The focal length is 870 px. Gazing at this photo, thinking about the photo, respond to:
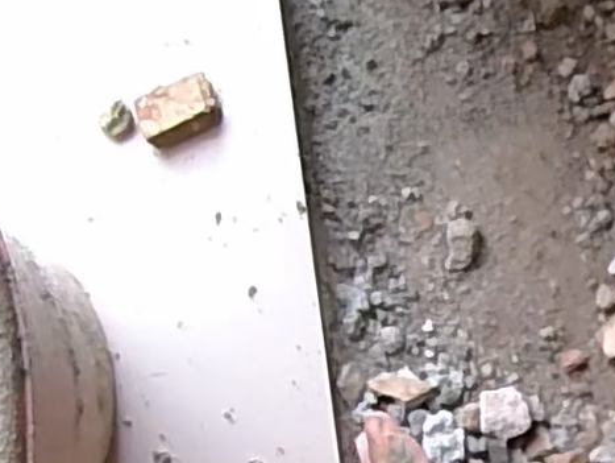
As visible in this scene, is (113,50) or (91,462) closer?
(91,462)

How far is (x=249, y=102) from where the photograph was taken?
0.413 metres

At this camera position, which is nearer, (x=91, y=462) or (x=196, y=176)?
(x=91, y=462)

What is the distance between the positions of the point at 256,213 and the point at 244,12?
0.315ft

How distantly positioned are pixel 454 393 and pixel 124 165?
191 millimetres

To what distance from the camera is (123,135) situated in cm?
41.7

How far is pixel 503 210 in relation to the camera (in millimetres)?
428

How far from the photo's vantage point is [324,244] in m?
0.430

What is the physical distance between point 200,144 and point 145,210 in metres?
0.041

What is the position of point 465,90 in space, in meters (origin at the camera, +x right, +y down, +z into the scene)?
(0.079, -0.070, 0.434)

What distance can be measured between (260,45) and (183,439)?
188 millimetres

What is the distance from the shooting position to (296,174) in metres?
0.408

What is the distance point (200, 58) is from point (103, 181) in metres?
0.075

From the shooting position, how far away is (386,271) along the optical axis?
433 millimetres

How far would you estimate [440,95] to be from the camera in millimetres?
435

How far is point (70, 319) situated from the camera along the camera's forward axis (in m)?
0.359

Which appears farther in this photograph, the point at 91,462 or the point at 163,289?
the point at 163,289

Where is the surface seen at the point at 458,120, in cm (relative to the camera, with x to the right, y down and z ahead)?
(7.6, -5.5, 43.5)

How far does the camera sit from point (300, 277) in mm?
402

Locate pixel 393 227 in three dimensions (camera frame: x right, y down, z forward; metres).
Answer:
(0.043, -0.002, 0.436)

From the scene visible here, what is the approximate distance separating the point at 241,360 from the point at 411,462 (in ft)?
0.307
